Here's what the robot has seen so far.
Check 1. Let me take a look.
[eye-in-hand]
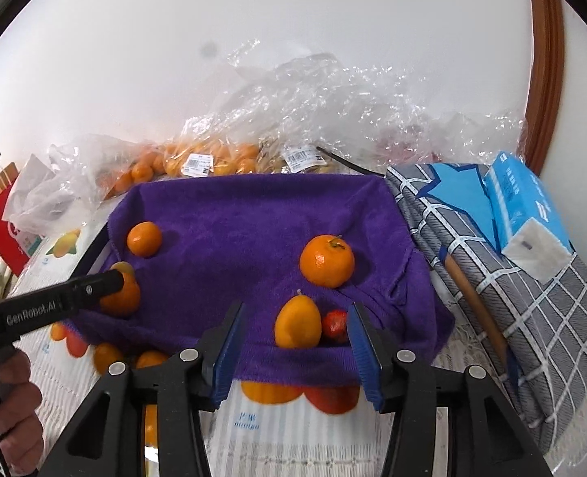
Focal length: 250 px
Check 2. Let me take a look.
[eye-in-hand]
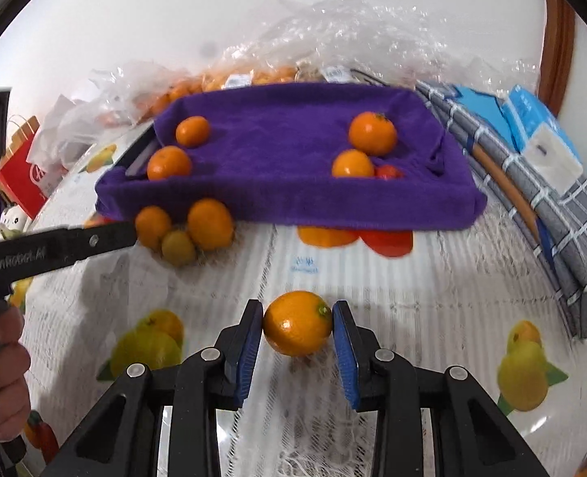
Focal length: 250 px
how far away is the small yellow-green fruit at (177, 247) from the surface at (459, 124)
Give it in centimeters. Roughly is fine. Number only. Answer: 28
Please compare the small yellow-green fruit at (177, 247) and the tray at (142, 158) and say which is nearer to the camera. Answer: small yellow-green fruit
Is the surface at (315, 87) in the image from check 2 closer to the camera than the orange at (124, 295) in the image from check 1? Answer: No.
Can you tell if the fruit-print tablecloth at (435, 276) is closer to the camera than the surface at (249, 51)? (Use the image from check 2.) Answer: Yes.
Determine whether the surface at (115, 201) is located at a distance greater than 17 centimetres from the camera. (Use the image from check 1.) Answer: Yes.
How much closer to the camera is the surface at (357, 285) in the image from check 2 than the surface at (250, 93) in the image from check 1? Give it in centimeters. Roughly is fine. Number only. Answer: 21
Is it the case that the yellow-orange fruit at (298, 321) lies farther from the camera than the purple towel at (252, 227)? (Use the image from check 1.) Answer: No.
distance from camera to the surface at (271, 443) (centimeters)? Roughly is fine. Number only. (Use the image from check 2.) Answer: 9
